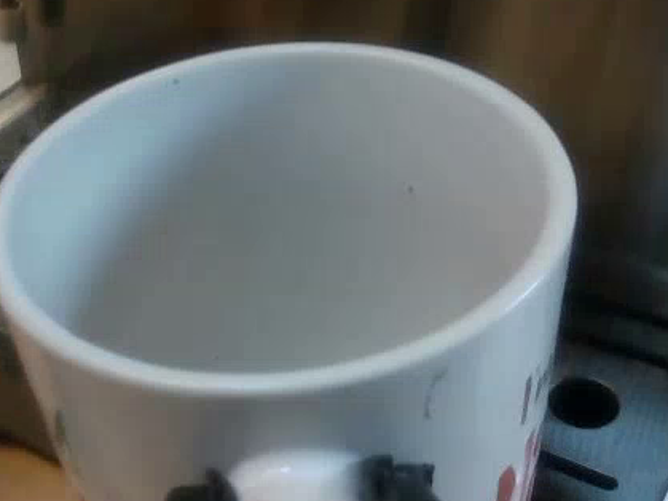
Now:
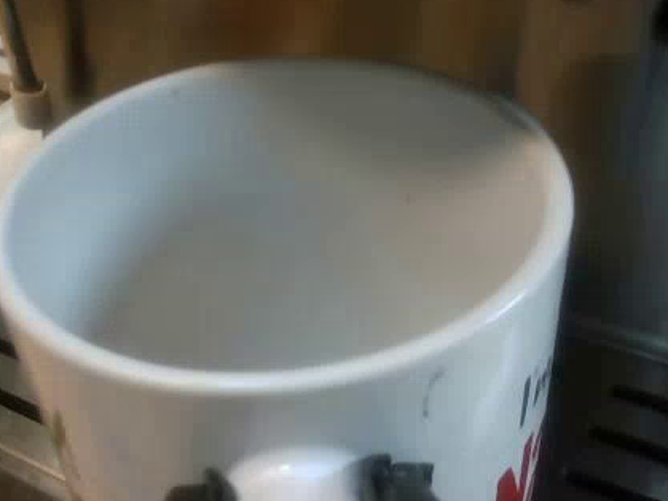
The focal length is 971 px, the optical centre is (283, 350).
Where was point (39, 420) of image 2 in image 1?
hidden
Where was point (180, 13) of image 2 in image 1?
out of view
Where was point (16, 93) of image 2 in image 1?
out of view
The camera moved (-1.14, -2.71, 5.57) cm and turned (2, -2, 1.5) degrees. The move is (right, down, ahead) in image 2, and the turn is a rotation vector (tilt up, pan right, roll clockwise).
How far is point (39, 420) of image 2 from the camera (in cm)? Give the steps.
Same point in image 1: hidden, so can't triangulate
Depth by eye ≈ 27.2 cm
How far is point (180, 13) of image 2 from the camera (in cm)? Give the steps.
Same point in image 1: out of view, so can't triangulate
Depth by eye ≈ 28.1 cm
